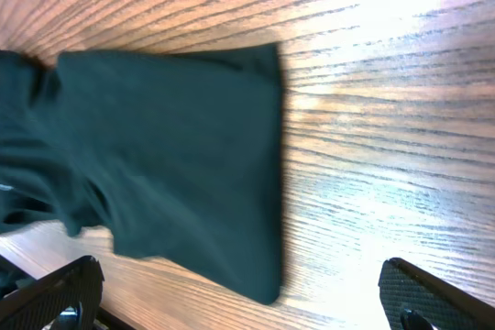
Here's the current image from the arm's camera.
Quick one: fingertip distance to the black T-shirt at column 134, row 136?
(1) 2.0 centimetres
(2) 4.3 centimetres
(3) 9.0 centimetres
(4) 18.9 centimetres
(4)
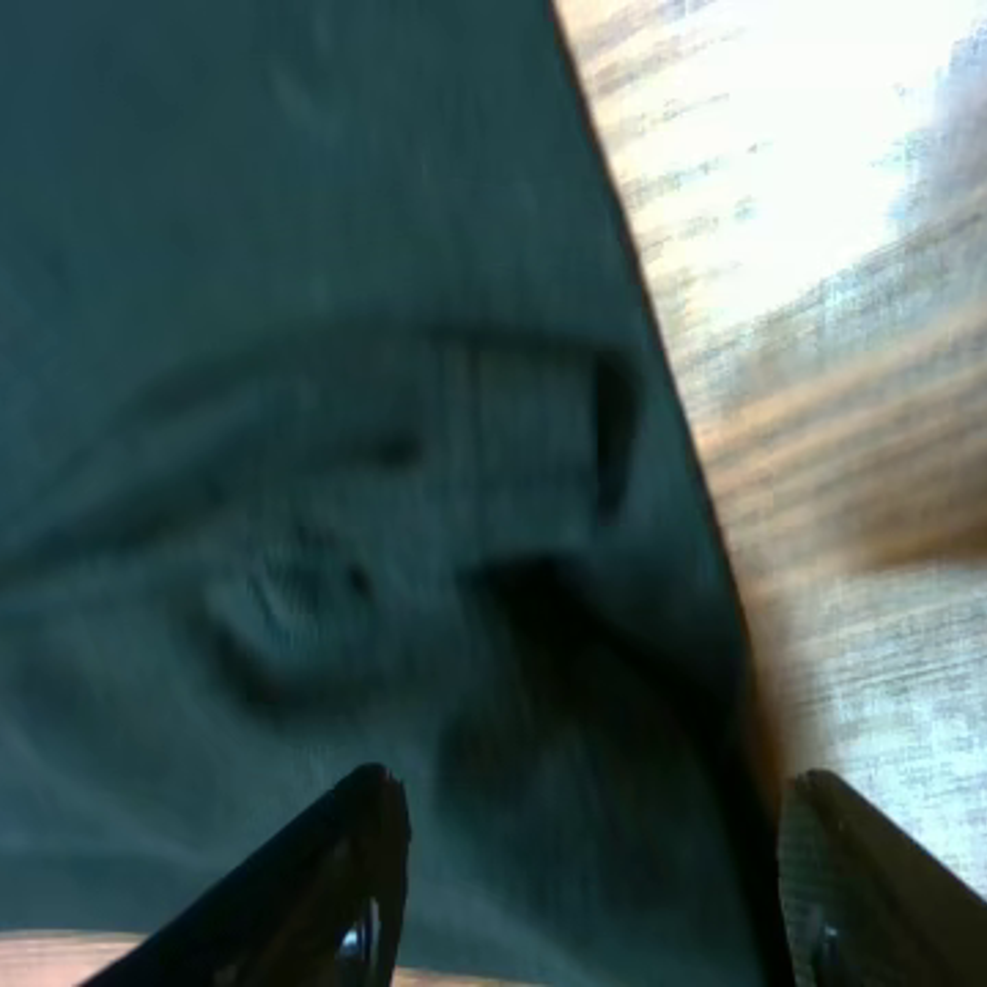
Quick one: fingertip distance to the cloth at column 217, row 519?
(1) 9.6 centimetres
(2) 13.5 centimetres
(1)
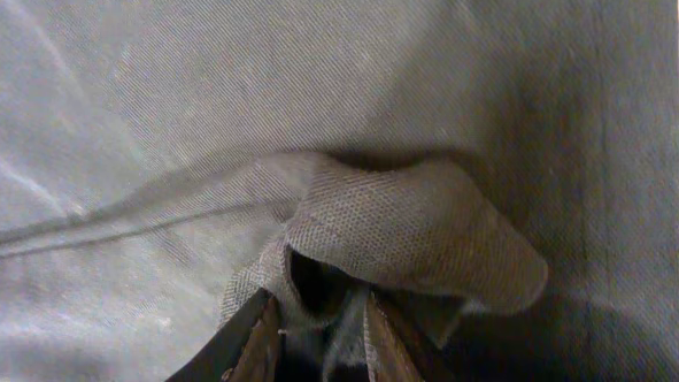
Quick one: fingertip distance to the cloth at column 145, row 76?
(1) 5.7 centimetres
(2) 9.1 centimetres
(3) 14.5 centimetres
(2)
